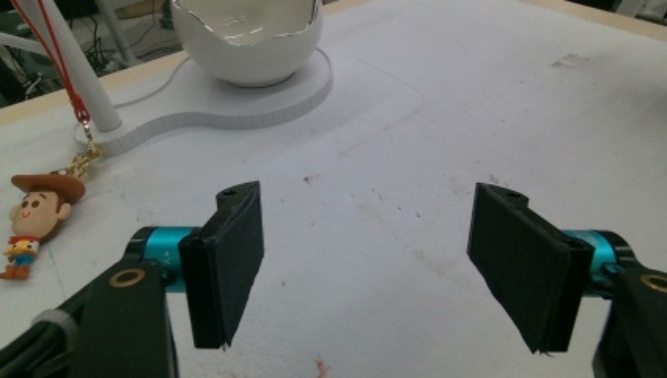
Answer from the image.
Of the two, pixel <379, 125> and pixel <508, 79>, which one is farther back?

pixel <508, 79>

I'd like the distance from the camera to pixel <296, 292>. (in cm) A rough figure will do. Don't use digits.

twenty centimetres

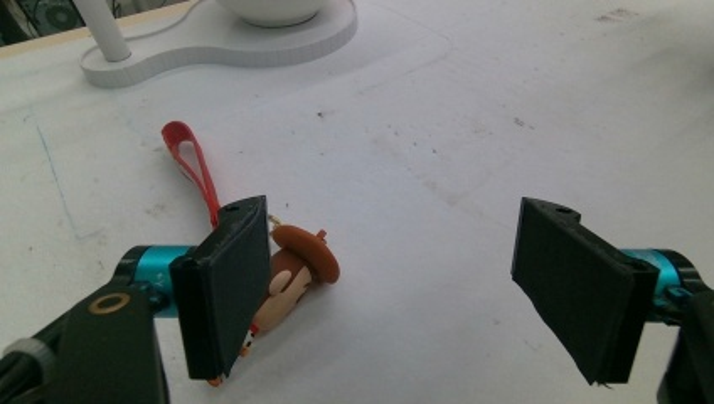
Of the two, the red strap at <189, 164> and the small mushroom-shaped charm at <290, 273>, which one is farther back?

the red strap

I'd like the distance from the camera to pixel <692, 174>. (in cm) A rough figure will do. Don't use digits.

twenty-three centimetres

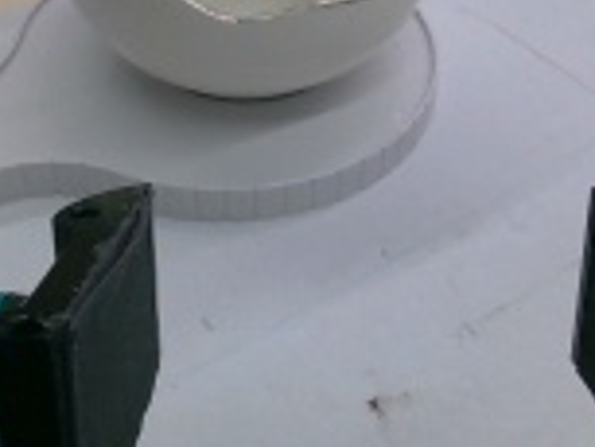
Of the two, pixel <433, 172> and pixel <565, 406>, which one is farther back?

pixel <433, 172>

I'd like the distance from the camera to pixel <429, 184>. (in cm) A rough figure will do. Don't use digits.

thirty-one centimetres

